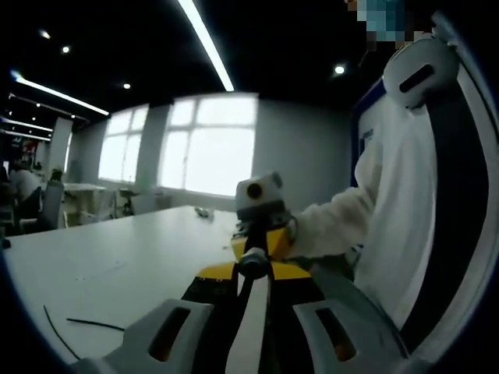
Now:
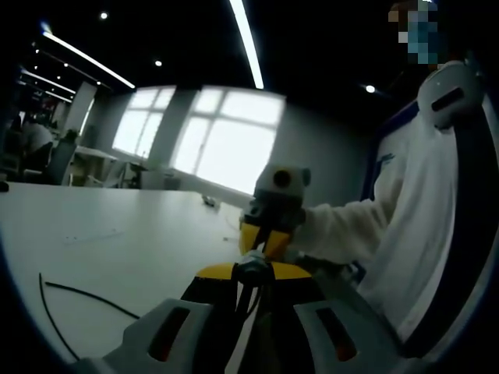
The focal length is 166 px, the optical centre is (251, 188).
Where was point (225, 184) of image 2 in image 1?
[215, 191]
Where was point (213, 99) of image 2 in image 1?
[187, 110]
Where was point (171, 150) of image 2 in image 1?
[156, 169]
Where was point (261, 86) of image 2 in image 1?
[231, 88]
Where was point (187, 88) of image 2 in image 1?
[160, 104]
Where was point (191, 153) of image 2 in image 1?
[176, 168]
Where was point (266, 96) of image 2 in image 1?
[238, 97]
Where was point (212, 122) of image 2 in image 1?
[190, 133]
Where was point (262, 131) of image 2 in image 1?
[241, 132]
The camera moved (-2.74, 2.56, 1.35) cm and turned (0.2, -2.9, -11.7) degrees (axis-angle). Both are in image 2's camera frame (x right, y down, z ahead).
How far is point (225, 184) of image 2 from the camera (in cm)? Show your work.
Same point in image 1: (215, 191)
Lens distortion: small
With the camera's turn undone = (215, 191) rotated by (-0.2, 2.9, 11.7) degrees = (224, 185)
Shift in x = 224 − 225 = -1 px, too small to triangulate
Estimated depth ≈ 262.0 cm
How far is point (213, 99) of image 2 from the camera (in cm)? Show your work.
Same point in image 1: (187, 110)
Lens distortion: too large to triangulate
Estimated depth ≈ 266.1 cm
